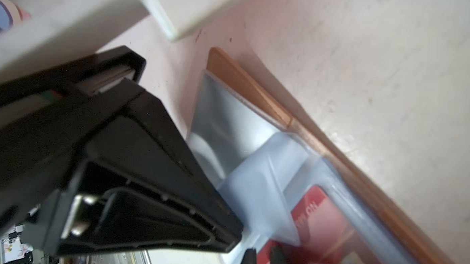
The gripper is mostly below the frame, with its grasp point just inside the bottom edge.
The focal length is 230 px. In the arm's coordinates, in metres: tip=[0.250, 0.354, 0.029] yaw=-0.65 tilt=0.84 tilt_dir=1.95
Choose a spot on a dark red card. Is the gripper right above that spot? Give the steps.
Dark red card: at (331, 236)
Where the gripper would land: (284, 244)
Offset right in the image ≈ 0.027 m
Offset up in the image ≈ 0.016 m
Image right, in the arm's axes = (cos(yaw), sin(yaw)) = (cos(-0.65), sin(-0.65)) = (0.796, -0.605)
Image up, in the arm's axes = (-sin(yaw), cos(yaw)) = (0.605, 0.796)
Move = offset right × image right + offset up × image up = 0.027 × (0.796, -0.605) + 0.016 × (0.605, 0.796) = (0.031, -0.004) m
Goal = tip + move = (0.250, 0.354) + (0.031, -0.004) = (0.281, 0.350) m
Length of the move = √(0.031² + (-0.004)²) = 0.031 m
Lined up (within 0.02 m)? 0.031 ≥ 0.02, so no
